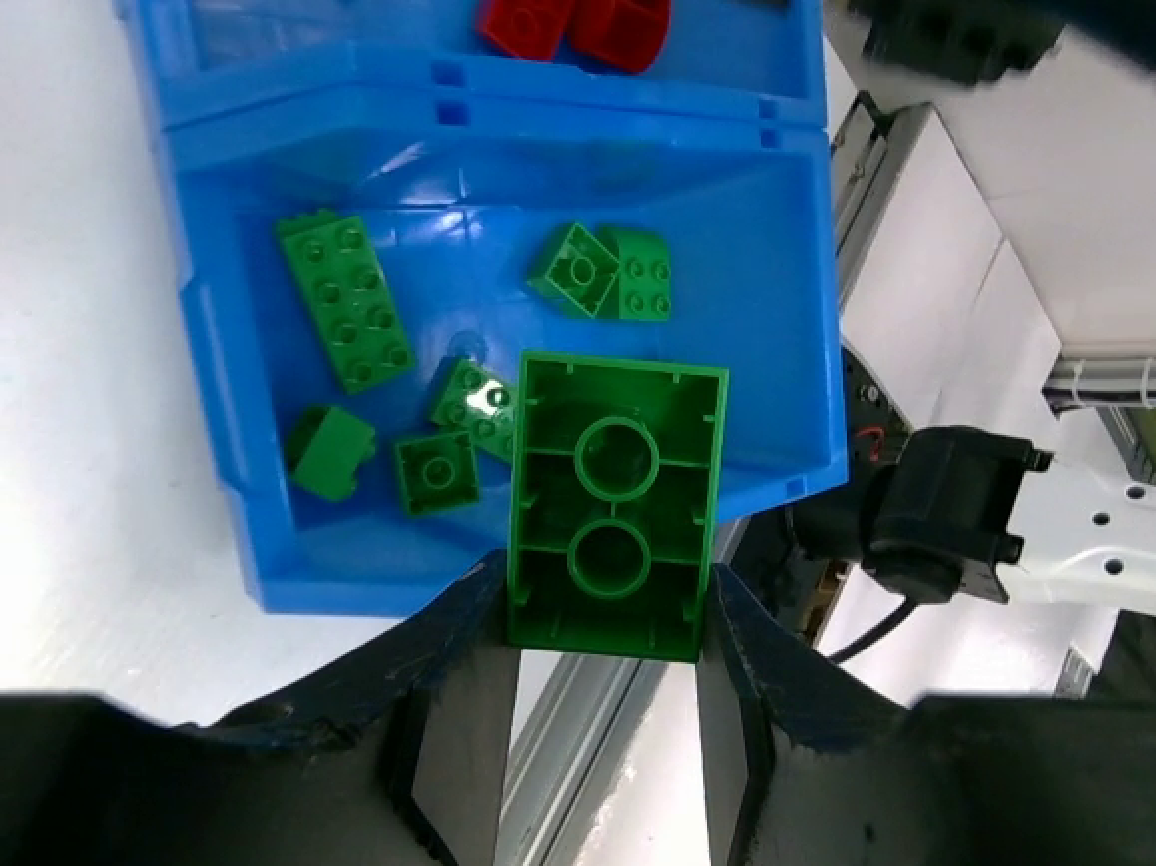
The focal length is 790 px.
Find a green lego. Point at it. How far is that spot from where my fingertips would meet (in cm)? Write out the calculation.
Where the fingertips would meet: at (606, 574), depth ≈ 14.9 cm
Green lego: at (330, 254), depth ≈ 29.7 cm
Forward = object depth - fingertip depth = 29.7 - 14.9 = 14.8 cm
Right of the fingertips ≈ -11.1 cm
Down from the fingertips ≈ -10.5 cm
Total distance = √(forward² + right² + down²) = √(14.8² + (-11.1)² + (-10.5)²) = 21.3 cm
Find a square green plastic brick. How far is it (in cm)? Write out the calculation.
Pixel: (619, 443)
Edges: (600, 652), (625, 362)
Apparent span = √((625 - 600)² + (652 - 362)²) = 291 px
Physical span ≈ 4.8 cm
Depth = focal length · physical span / apparent span = 790 · 4.8 / 291 = 13.0 cm
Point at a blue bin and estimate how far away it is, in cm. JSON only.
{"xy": [739, 58], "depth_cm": 33.8}
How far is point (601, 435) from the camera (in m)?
0.127
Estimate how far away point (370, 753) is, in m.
0.063
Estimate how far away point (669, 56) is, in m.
0.369
